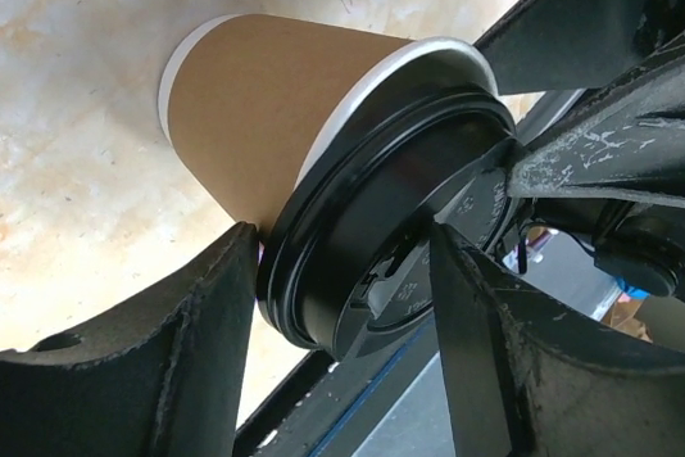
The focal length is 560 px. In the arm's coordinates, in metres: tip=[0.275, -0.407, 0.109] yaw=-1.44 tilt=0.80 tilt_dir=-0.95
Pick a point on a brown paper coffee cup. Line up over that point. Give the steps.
Brown paper coffee cup: at (271, 78)
Spot straight below the gripper: (342, 235)
Offset right in the image: about 0.002 m
Offset up in the image: about 0.035 m
Image right, in the arm's axes = (cos(yaw), sin(yaw)) = (cos(-1.44), sin(-1.44)) = (0.130, -0.991)
Image up, in the arm's axes = (-sin(yaw), cos(yaw)) = (0.991, 0.130)
Move = offset right * image right + offset up * image up = 0.002 * (0.130, -0.991) + 0.035 * (0.991, 0.130) = (0.035, 0.003) m
Target = tip + move = (0.275, -0.407) + (0.035, 0.003) = (0.310, -0.404) m
Distance to move = sqrt(0.035^2 + 0.003^2) = 0.035 m
Lined up before moving (within 0.02 m)? 0.035 >= 0.02, so no
